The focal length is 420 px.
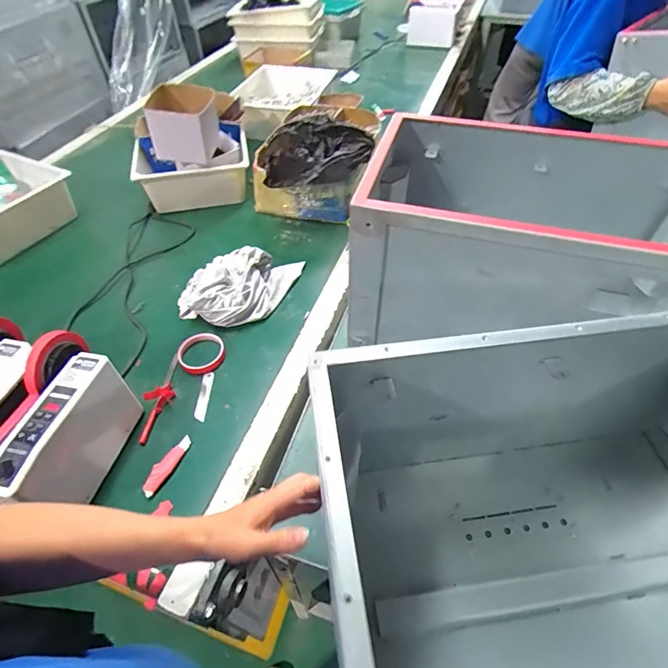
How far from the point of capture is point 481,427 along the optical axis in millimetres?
579

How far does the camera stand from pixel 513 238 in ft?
1.737

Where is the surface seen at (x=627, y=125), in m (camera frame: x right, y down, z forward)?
(0.710, -0.505, 1.007)

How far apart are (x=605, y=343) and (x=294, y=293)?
1.922ft

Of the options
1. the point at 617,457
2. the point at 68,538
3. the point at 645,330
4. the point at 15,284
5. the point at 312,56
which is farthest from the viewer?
the point at 312,56

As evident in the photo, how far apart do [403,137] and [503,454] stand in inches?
22.77

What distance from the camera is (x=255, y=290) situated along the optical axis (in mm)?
824

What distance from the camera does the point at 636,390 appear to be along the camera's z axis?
0.566m

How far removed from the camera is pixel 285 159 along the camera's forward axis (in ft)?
2.931

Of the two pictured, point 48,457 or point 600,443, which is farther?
point 600,443

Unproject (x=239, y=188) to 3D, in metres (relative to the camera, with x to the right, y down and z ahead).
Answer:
(-0.245, -0.376, 1.076)

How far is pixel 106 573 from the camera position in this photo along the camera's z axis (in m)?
0.350

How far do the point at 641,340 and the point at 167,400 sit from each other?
68.0 cm

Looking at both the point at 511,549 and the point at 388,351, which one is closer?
the point at 388,351

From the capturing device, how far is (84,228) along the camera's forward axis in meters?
1.050

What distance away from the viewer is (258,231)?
1116 millimetres

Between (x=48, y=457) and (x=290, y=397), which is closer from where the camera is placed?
(x=48, y=457)

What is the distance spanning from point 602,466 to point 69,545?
71.5 centimetres

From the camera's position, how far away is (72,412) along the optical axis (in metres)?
0.549

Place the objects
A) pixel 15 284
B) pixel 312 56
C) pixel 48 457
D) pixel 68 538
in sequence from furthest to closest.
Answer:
1. pixel 312 56
2. pixel 15 284
3. pixel 48 457
4. pixel 68 538

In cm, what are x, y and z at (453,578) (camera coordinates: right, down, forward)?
(16.2, 33.1, 56.1)

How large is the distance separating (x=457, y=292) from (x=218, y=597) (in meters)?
0.526

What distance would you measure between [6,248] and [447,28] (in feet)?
6.958
